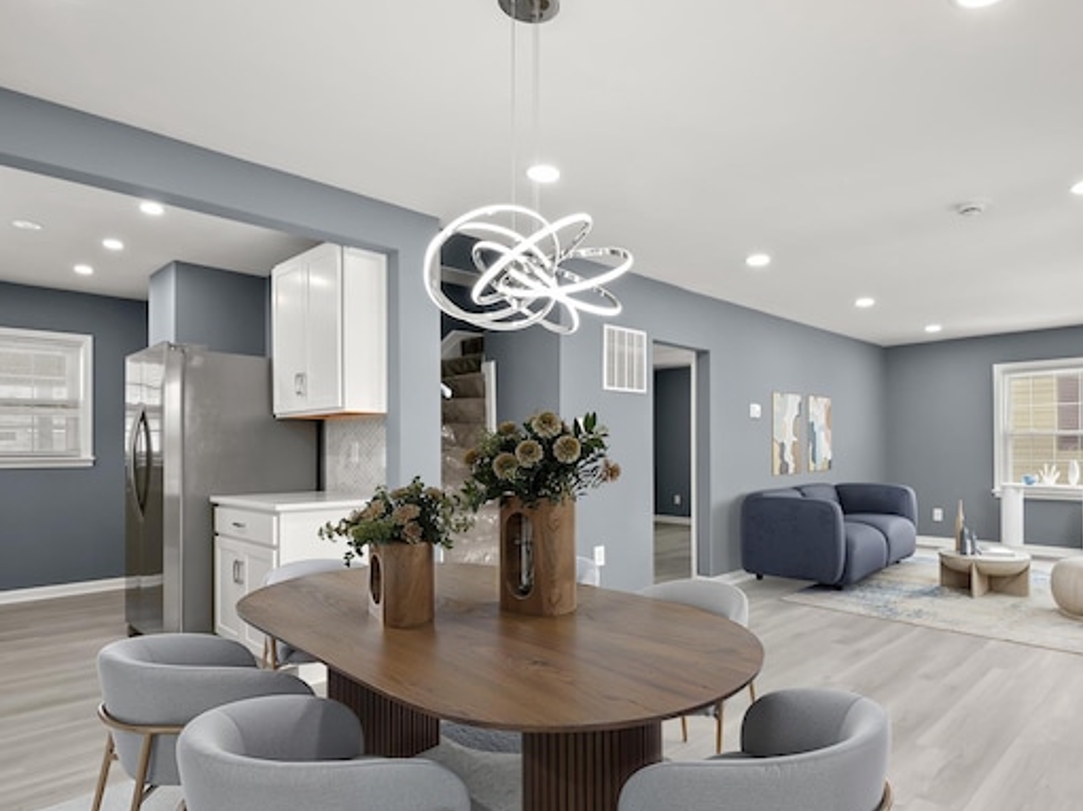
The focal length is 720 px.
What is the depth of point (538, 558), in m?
2.113
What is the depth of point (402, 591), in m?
1.996
